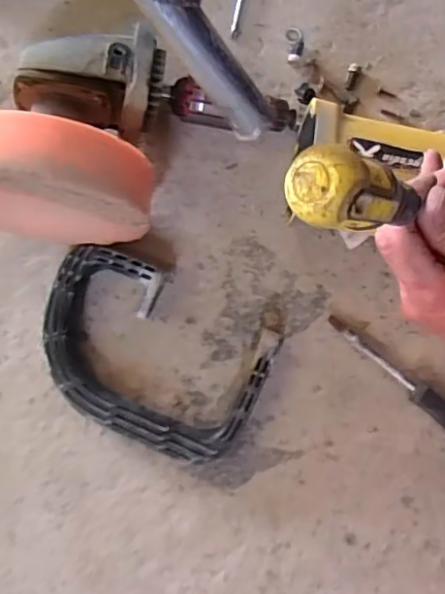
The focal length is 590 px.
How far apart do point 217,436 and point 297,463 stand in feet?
0.228

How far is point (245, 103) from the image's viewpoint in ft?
0.714

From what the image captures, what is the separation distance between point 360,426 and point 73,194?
0.931 feet

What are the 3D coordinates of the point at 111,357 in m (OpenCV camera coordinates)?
(-0.088, 0.043, 0.494)

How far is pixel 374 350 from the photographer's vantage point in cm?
47.7

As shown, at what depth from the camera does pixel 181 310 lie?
49.3cm

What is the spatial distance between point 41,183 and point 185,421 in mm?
225

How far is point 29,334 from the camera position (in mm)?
498

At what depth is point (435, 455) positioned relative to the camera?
0.482 metres

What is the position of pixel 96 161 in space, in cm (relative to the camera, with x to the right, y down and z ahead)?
(-8.0, -8.8, 37.0)

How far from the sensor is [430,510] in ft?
1.576

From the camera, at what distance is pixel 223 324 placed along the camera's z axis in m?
0.491

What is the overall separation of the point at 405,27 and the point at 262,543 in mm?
445

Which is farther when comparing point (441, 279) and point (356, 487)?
point (356, 487)

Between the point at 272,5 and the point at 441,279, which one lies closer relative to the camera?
the point at 441,279

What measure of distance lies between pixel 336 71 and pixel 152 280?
0.247 meters

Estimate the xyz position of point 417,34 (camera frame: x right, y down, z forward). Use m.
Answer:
(0.178, -0.239, 0.494)

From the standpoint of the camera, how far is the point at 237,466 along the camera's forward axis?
48.8 cm

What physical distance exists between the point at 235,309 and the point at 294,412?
3.63 inches

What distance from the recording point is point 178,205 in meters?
0.499
